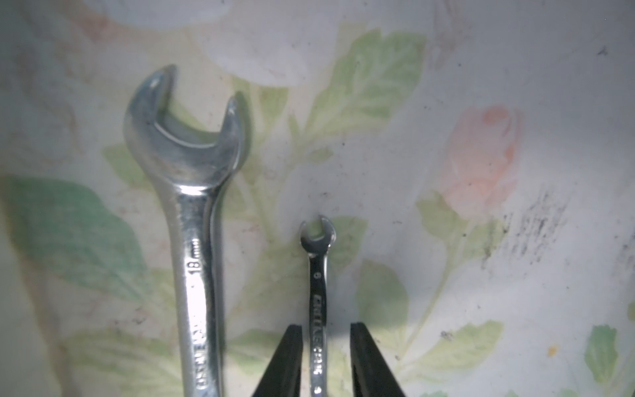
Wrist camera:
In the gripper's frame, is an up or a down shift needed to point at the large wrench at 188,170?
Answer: up
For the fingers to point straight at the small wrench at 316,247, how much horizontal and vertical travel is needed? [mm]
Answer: left by 2, up by 30
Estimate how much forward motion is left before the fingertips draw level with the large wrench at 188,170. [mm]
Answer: 12
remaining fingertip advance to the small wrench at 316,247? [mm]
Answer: 14
